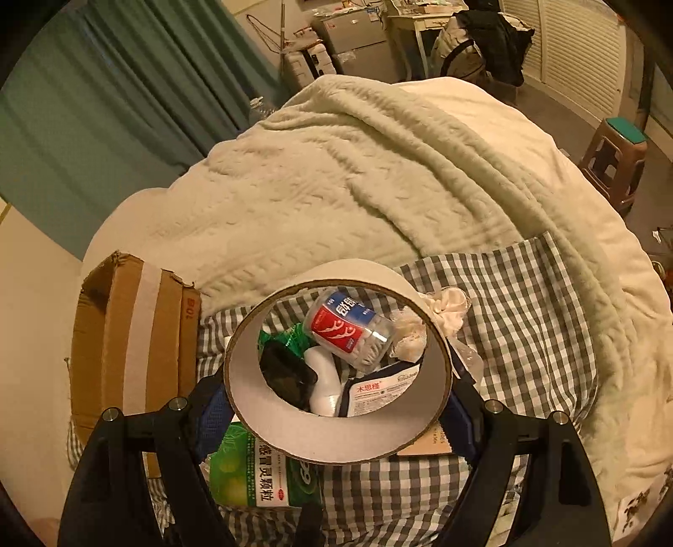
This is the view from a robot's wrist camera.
For the wide tape roll near (337, 434) and the pale blanket near (358, 168), whose distance to the camera is larger?
pale blanket
Okay, the white tube near (322, 379) versus point (239, 94): which one's closer to the camera?
white tube near (322, 379)
The pale blanket near (358, 168) and the white tube near (322, 379): distance? I need it in centimetres. Just the number.
30.5
So how far away from us is point (429, 387) in this picture? I need it in centimetres. Just the number.
9.4
Distance of the wide tape roll near (337, 434) relative to point (480, 281)? I need it in centimetres. Just the number.
24.9
Depth comparison between point (308, 64) and point (229, 335): which is farther?
point (308, 64)
Tell me how far into the scene point (480, 281) sits, measured from the camera. I need it in centimetres. Just the number.
27.0
Hey, which is nearer the camera, point (383, 414) or point (443, 362)?
point (443, 362)
